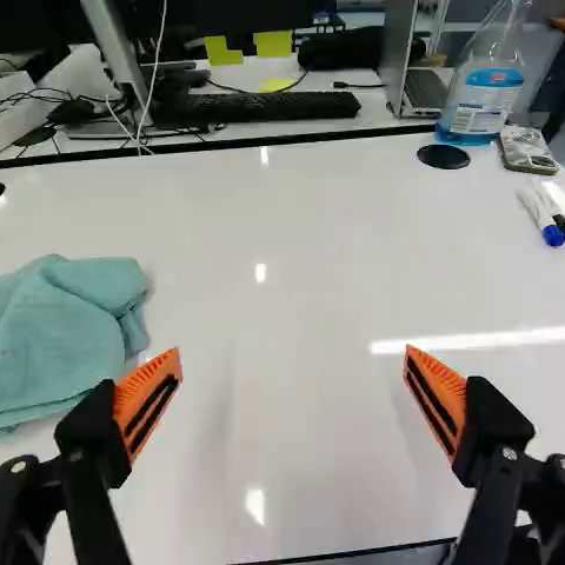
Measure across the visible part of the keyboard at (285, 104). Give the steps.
Physical size ≈ 43.5 cm
Edges: (154, 112), (358, 101)
Size in pixels = √((358 - 154)² + (112 - 101)²) = 204 px
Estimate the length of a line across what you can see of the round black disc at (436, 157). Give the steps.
Physical size ≈ 8.9 cm
Edges: (418, 157), (469, 157)
Size in pixels = 469 - 418 = 51 px
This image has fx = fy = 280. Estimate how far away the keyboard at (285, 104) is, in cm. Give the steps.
Depth = focal length · physical size / size in pixels = 280 · 43.5 / 204 = 59.7 cm
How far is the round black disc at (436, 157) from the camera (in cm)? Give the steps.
Depth = focal length · physical size / size in pixels = 280 · 8.9 / 51 = 48.9 cm
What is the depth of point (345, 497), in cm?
20.5
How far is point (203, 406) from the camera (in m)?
0.25
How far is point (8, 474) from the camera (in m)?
0.10
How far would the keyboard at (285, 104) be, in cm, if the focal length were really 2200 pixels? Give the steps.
Depth = focal length · physical size / size in pixels = 2200 · 43.5 / 204 = 469.1 cm
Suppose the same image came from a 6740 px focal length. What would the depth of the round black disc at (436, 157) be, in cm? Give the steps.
Depth = focal length · physical size / size in pixels = 6740 · 8.9 / 51 = 1176.2 cm
